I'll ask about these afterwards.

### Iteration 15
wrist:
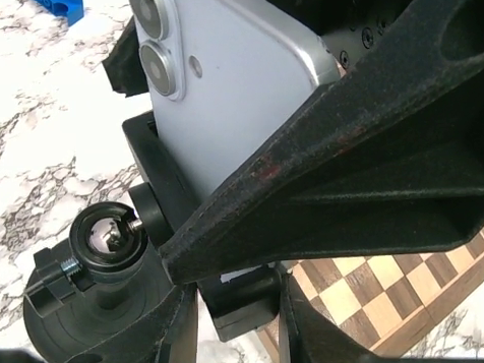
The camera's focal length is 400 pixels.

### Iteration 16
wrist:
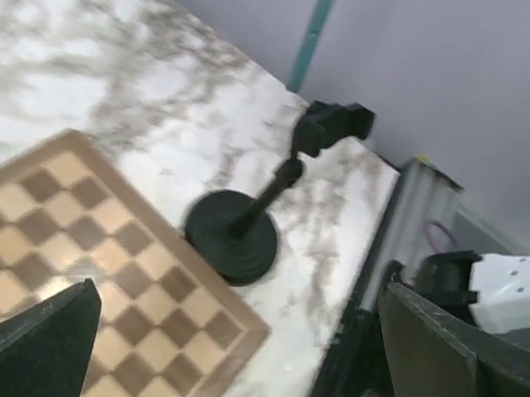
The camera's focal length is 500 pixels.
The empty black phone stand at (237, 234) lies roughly 0.38 m from the fingertips.
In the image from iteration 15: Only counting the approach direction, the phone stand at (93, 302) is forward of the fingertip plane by 0.06 m.
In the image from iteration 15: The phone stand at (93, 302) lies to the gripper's left.
